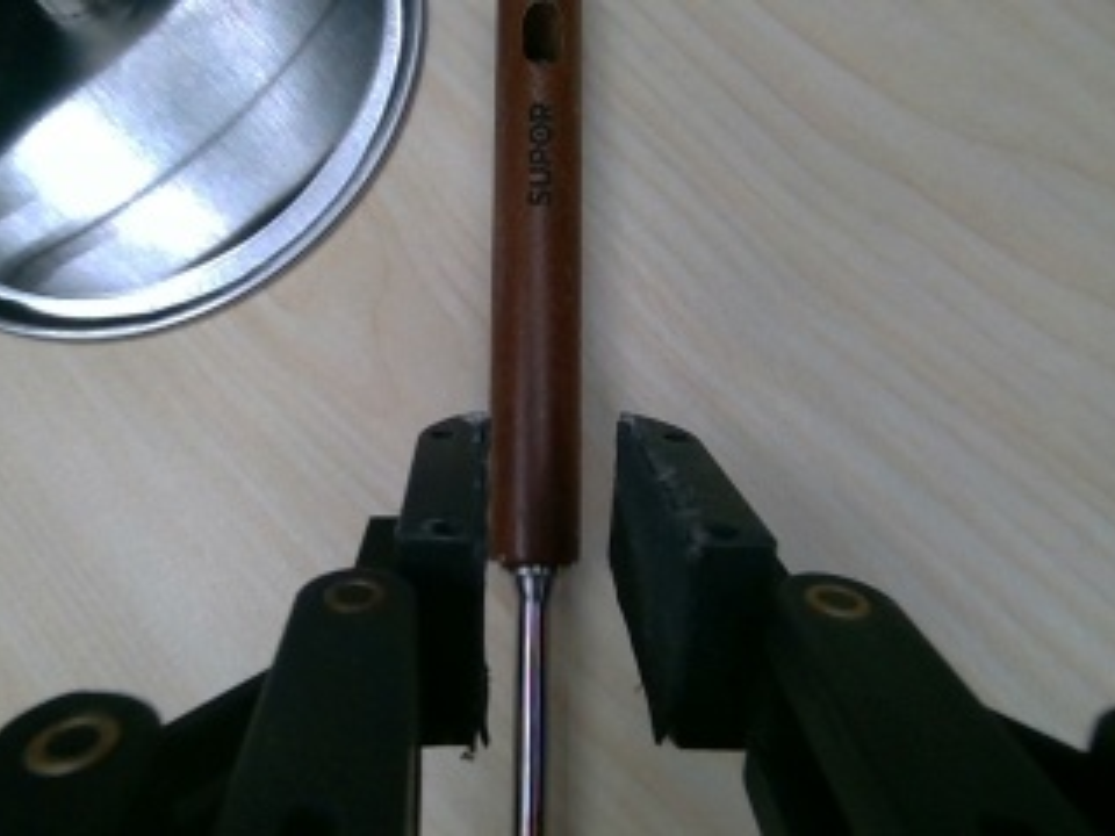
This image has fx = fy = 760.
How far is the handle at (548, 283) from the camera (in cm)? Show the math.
True size ≈ 1.6 cm
Edges: (493, 283), (580, 283)
Apparent size = 580 - 493 = 87 px
Depth = focal length · true size / apparent size = 760 · 1.6 / 87 = 14.0 cm
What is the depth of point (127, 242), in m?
0.17
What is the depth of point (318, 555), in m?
0.16
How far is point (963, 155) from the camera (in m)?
0.15
